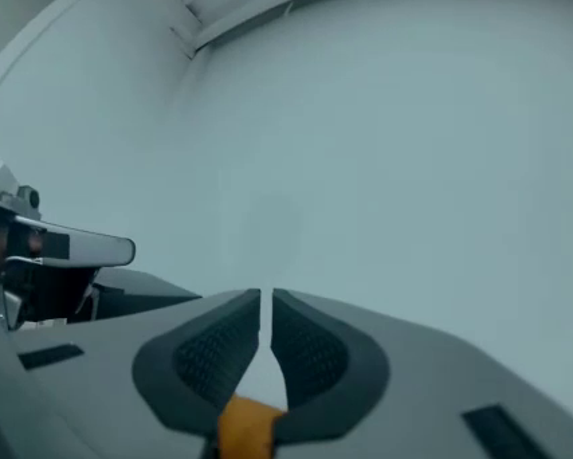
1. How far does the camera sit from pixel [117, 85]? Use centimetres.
It's about 73.6 cm away.
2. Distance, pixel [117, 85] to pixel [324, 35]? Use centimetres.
approx 119.2 cm
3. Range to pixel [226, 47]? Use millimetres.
I'd estimate 1077 mm.
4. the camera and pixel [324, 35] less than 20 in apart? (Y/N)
N
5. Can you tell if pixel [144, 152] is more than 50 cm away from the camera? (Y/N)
Y
